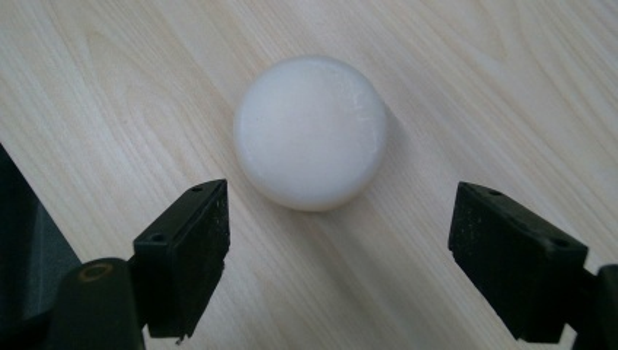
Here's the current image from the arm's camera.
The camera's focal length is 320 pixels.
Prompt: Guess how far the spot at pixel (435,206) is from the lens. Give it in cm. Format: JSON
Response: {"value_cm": 16.1}

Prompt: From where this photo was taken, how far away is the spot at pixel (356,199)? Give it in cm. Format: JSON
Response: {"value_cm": 16.1}

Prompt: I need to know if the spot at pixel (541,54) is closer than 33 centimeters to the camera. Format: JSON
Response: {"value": true}

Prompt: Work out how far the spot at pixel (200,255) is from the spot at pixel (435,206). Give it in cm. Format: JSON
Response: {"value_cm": 12.4}

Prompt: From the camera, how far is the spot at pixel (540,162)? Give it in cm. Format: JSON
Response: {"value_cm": 16.3}

